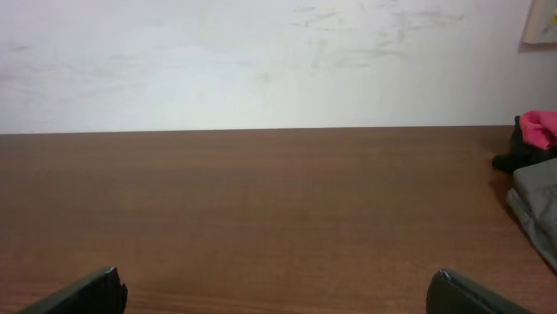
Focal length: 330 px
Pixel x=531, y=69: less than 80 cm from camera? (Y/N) Y.
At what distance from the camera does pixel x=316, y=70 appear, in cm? 58.0
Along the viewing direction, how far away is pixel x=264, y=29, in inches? 21.9
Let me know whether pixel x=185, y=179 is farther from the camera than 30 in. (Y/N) N.
